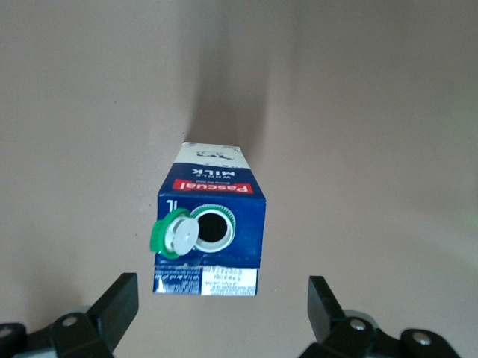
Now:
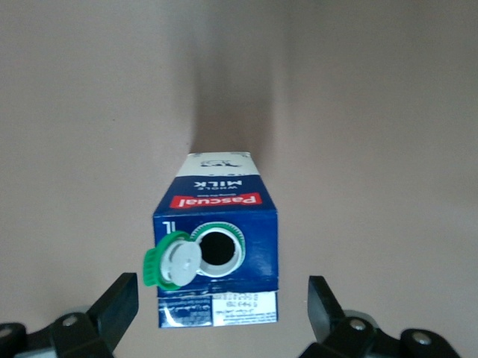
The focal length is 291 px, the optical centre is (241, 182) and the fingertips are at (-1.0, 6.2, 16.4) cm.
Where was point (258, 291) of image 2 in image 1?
[242, 268]
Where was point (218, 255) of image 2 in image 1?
[212, 233]
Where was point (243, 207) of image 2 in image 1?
[237, 194]
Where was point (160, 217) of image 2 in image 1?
[164, 196]
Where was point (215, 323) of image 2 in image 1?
[202, 292]
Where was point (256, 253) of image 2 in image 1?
[244, 235]
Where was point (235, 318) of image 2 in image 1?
[220, 289]
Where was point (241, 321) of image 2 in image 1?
[225, 292]
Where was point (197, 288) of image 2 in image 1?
[190, 260]
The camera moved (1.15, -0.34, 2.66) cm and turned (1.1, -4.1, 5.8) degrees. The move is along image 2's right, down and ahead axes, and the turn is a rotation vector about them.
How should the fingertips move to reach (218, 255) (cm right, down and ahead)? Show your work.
Same point in image 1: (212, 233)
Lens distortion: small
Corrected for the turn = (212, 233) rotated by (-1.1, 4.1, -5.8) degrees = (238, 240)
Shift in x = 238 - 218 = 20 px
Pixels from centre = 238 - 241 = -3 px
Depth = (focal length * move right - pixels from centre * move ahead) / shift = (291 * 1.15 - (-3) * 2.66) / 20 = (334.65 - (-7.98)) / 20 = 342.63 / 20 = 17.1 cm
Right of the camera = (x - centre x) * depth / focal length = (218 - 241) * 17.1 / 291 = -1.4 cm
Down from the camera = (y - centre y) * depth / focal length = (255 - 182) * 17.1 / 291 = 4.3 cm
Offset = (right, down, depth) - fingertips = (-1.4, 4.3, 17.1) - (-1.0, 6.2, 16.4) = (-0.4, -1.9, 0.7) cm
Would the fingertips close on that exact spot? no
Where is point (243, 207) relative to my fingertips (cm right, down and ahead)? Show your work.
Same point in image 1: (237, 194)
Lens distortion: small, but the shift is too small to rely on once the turn is undone
Depth by eye: about 17.9 cm
Right of the camera = (x - centre x) * depth / focal length = (243 - 241) * 17.9 / 291 = 0.1 cm
Down from the camera = (y - centre y) * depth / focal length = (207 - 182) * 17.9 / 291 = 1.5 cm
Offset = (right, down, depth) - fingertips = (0.1, 1.5, 17.9) - (-1.0, 6.2, 16.4) = (1.1, -4.7, 1.5) cm
Would the fingertips close on that exact spot? no
